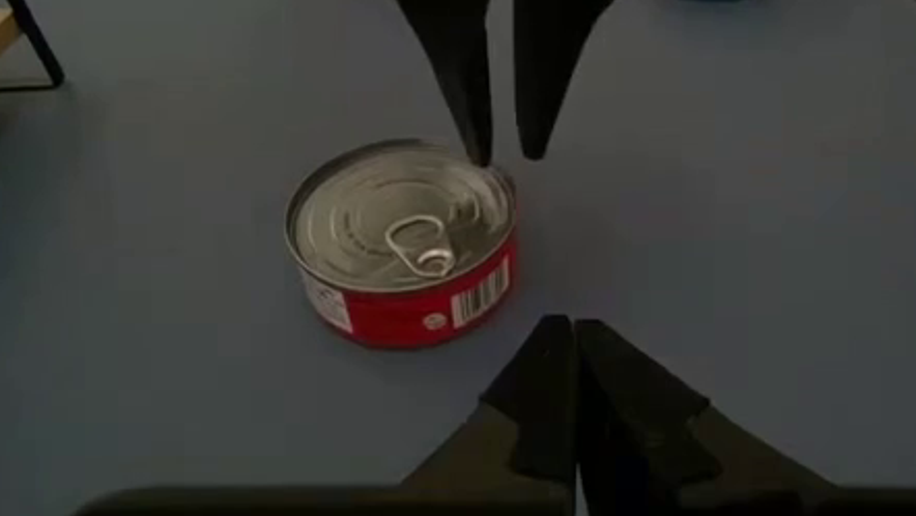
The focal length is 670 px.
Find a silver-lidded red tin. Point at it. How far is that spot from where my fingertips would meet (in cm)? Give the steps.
Where the fingertips would meet: pixel (583, 355), depth: about 11.0 cm
Silver-lidded red tin: pixel (398, 214), depth: about 24.6 cm
Forward = object depth - fingertip depth = 24.6 - 11.0 = 13.6 cm
Right of the fingertips: about -5.5 cm
Down from the fingertips: about -2.8 cm
Distance = sqrt(forward^2 + right^2 + down^2) = sqrt(13.6^2 + (-5.5)^2 + (-2.8)^2) = 14.9 cm
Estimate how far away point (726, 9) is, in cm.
43.0
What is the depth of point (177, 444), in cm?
21.5
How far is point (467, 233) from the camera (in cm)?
23.9
